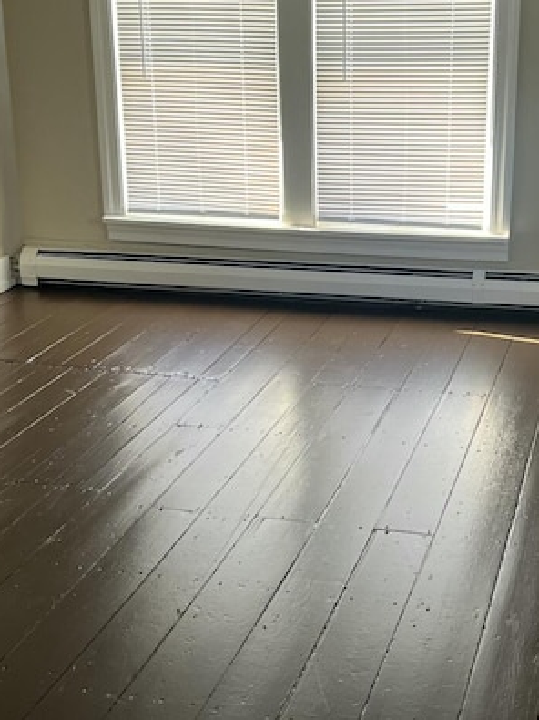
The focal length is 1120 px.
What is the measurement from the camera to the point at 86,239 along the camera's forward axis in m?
4.99

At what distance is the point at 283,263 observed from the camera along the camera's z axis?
4723 mm

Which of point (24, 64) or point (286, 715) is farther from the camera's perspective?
point (24, 64)

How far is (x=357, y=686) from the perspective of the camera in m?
2.20

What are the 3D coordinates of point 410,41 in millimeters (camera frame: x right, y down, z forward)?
(553, -1250, 4310)

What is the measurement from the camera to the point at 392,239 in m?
4.52

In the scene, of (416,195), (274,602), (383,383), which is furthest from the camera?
(416,195)

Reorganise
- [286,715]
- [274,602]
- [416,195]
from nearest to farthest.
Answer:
[286,715], [274,602], [416,195]

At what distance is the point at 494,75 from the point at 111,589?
2617 mm

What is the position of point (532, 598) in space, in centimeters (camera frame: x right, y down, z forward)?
(58, 53, 248)

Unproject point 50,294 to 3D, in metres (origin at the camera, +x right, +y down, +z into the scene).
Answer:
(-0.95, -0.29, 4.92)

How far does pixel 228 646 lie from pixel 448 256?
2512 mm

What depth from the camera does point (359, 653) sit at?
7.56 feet

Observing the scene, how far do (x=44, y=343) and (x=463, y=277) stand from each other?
5.48 feet

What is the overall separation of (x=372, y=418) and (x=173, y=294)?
1.64m

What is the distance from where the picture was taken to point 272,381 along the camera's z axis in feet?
12.5

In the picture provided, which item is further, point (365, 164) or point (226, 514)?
point (365, 164)

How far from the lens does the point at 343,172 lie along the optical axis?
455 centimetres

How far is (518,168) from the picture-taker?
433cm

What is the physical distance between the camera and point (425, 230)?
14.8ft

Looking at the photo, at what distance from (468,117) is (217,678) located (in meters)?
2.76

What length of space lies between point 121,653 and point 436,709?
65 cm

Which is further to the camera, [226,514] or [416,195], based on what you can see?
[416,195]
